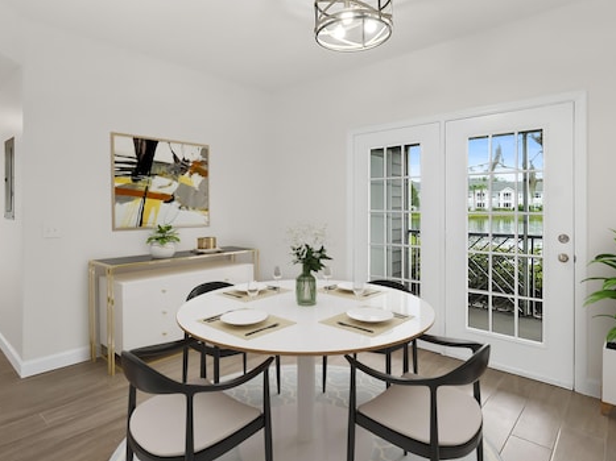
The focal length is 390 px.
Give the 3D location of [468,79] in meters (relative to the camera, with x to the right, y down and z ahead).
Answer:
(1.33, -1.25, 3.19)

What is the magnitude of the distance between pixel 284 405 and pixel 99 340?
1866mm

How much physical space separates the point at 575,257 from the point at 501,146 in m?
0.97

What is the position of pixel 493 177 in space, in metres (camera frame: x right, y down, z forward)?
(1.49, -0.43, 3.13)

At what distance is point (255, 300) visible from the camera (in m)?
2.27

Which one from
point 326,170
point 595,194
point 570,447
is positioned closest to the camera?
point 570,447

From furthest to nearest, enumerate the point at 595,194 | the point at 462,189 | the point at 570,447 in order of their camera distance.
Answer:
1. the point at 462,189
2. the point at 595,194
3. the point at 570,447

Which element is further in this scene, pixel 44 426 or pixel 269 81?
pixel 269 81

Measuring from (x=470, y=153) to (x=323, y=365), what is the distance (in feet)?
6.76

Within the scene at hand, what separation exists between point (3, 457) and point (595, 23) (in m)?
4.41

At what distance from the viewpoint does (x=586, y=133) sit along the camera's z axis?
8.78 feet

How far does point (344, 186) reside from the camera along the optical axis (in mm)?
4062

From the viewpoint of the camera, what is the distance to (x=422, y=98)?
3463 millimetres

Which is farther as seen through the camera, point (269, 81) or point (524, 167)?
point (269, 81)

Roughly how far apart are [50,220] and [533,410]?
3748 millimetres

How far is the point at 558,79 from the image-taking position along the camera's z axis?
2.77m

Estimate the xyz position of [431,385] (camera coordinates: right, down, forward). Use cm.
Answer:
(46, 57, 149)

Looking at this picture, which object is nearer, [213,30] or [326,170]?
[213,30]

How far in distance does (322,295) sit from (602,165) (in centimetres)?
209

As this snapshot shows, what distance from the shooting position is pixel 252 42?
3335 mm

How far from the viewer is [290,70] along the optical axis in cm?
399

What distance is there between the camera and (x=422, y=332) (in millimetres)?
1799

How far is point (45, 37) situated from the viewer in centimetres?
299
